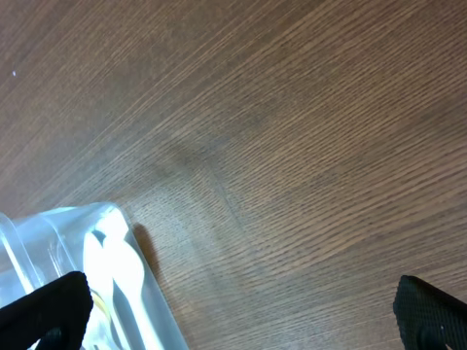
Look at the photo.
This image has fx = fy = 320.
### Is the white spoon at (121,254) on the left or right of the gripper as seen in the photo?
left

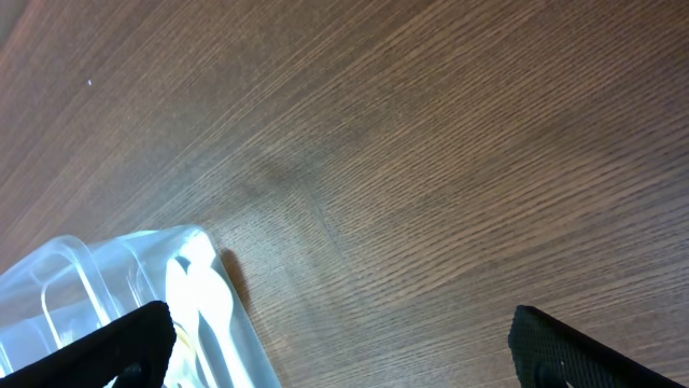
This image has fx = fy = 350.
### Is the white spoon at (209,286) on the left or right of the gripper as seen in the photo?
left

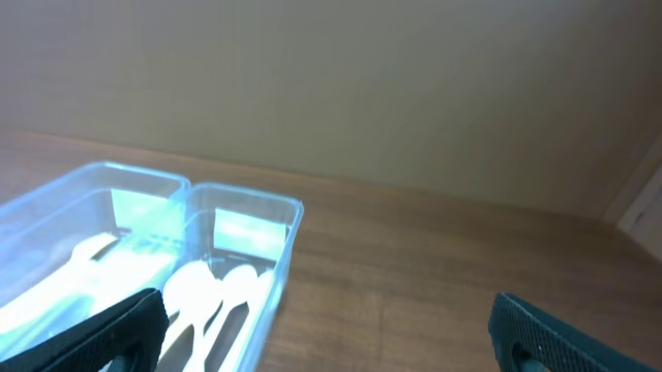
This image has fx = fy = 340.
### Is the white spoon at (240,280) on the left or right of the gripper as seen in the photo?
left

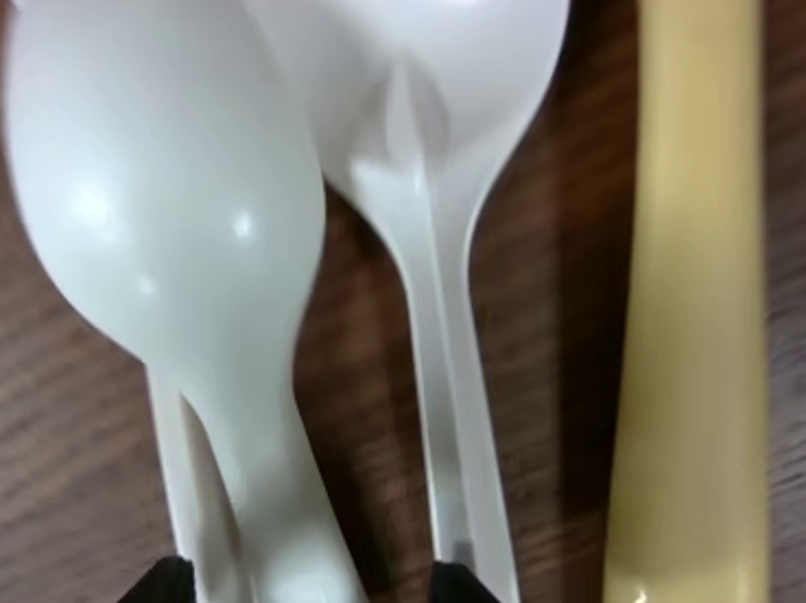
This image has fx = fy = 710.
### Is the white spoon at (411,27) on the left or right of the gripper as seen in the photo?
right

